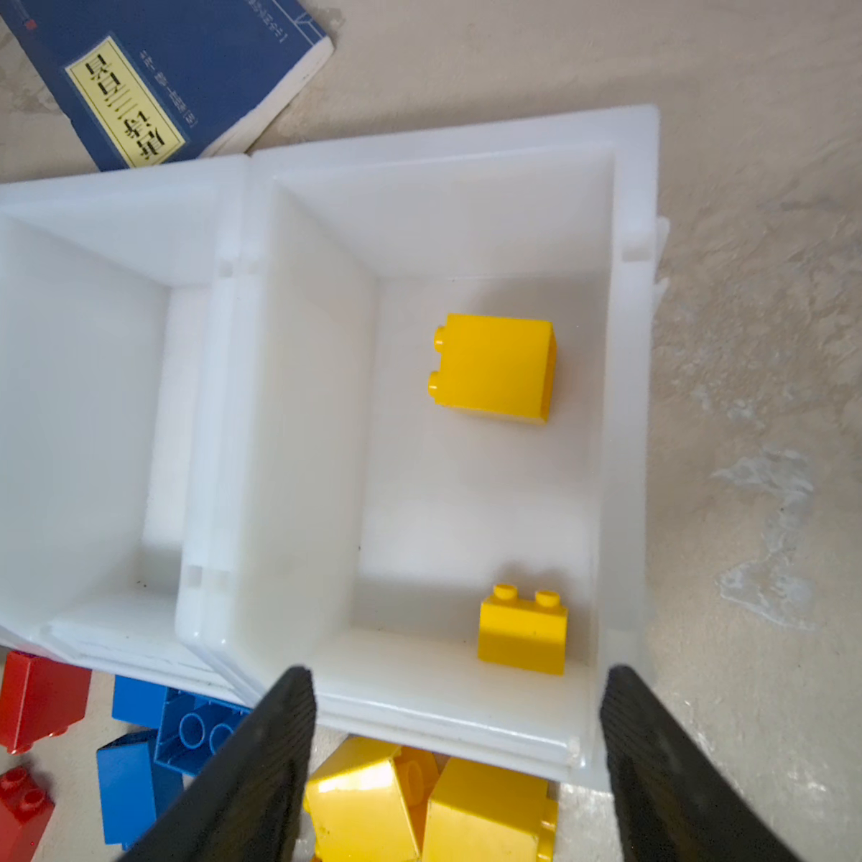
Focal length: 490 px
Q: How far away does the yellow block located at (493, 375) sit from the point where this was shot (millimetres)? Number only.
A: 172
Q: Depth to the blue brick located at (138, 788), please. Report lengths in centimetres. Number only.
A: 22.3
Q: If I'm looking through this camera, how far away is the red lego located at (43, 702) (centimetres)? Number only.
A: 23.3
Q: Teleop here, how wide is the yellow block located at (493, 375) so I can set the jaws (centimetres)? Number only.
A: 4.0
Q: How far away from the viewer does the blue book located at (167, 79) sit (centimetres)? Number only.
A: 25.5
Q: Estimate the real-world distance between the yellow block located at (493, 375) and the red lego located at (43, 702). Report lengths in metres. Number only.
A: 0.263
